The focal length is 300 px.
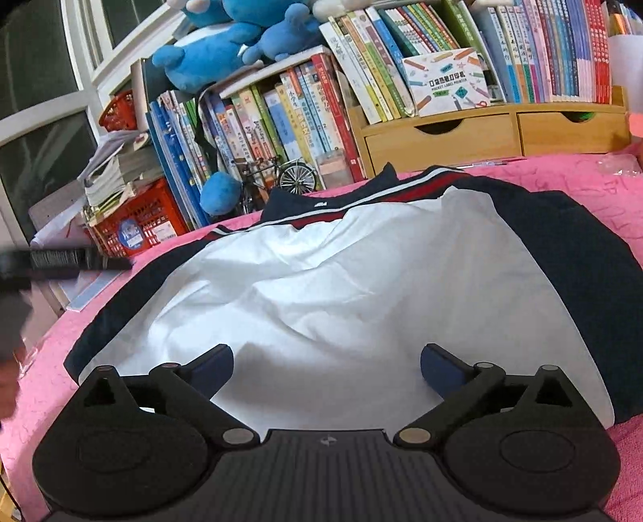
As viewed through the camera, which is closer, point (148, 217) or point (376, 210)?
point (376, 210)

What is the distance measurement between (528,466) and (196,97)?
60.2cm

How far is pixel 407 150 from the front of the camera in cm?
40.4

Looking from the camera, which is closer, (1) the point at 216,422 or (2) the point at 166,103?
(1) the point at 216,422

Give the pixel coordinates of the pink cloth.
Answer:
(48, 361)

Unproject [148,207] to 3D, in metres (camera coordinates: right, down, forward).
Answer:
(-0.370, -0.143, 0.531)

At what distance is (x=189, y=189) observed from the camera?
512 millimetres

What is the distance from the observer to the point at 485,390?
2.82 inches

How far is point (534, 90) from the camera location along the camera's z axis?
31.1cm

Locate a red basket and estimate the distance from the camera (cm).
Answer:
[141, 225], 56.4 cm

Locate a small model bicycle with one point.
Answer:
(281,177)

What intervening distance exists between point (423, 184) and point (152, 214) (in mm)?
531

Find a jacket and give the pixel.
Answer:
(362, 273)

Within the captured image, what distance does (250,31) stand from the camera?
0.374m

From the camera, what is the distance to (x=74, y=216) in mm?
554

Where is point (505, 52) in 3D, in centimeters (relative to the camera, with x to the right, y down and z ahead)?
(26.8, -33.8, 29.7)

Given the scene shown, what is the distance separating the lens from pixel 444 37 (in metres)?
0.343

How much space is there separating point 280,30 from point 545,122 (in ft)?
1.438

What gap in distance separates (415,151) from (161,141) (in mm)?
450

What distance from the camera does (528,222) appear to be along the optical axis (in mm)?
182

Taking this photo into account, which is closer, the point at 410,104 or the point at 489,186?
the point at 489,186
